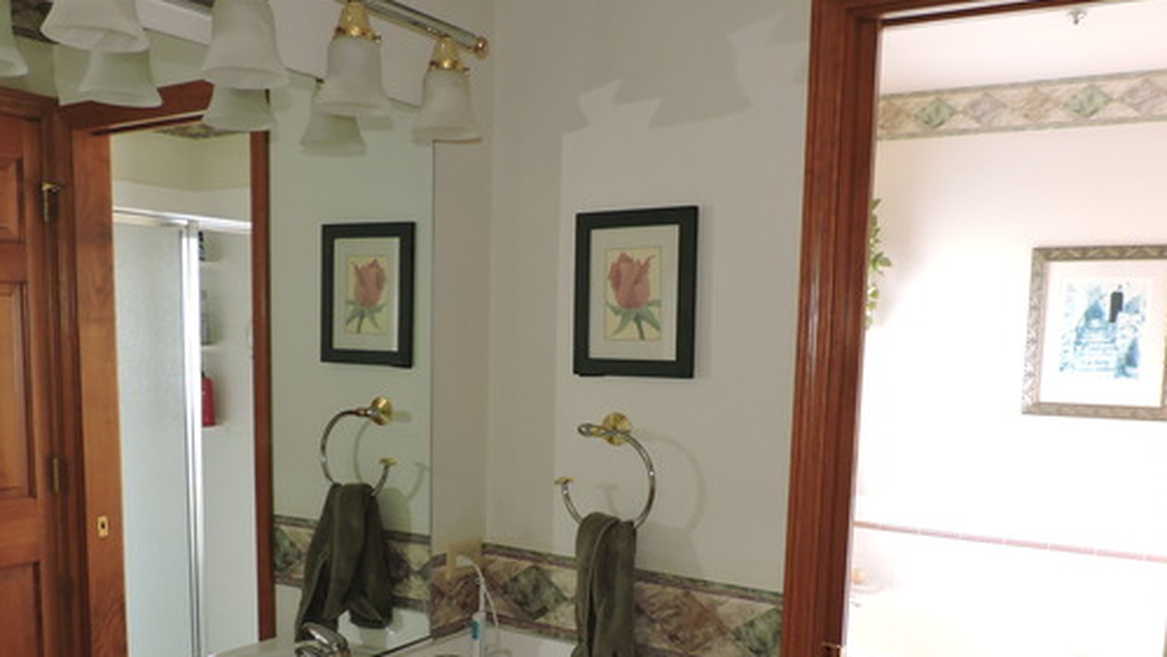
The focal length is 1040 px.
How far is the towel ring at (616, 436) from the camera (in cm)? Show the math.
Endpoints: (630, 421), (630, 523)
True size ≈ 19.7 cm
Apparent size = 523 - 421 = 102 px
Distance from the camera = focal length * true size / apparent size = 1040 * 19.7 / 102 = 200.9 cm
